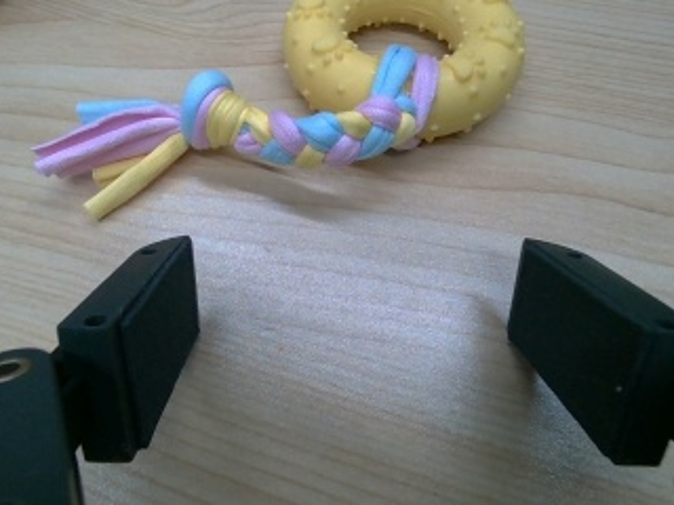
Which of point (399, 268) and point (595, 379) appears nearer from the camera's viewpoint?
point (595, 379)

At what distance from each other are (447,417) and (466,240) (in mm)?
44

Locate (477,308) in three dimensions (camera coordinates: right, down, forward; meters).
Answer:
(0.033, 0.013, 0.109)

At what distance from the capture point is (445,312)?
10.8 cm

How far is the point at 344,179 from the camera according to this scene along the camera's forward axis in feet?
0.408

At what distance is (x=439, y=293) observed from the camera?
0.362 feet

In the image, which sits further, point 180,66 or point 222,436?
point 180,66

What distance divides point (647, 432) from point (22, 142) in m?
0.157

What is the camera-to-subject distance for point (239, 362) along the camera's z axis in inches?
3.95

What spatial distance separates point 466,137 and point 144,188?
0.091m

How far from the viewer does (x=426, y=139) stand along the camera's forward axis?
0.403 ft

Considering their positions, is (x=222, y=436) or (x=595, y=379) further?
(x=222, y=436)

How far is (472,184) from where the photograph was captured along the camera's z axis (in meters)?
0.125

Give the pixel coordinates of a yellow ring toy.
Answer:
(403, 55)

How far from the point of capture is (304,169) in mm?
125

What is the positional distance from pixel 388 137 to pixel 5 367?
3.35 inches

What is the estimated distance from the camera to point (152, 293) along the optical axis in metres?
0.070

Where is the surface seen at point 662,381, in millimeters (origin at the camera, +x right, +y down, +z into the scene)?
(44, 18, 64)
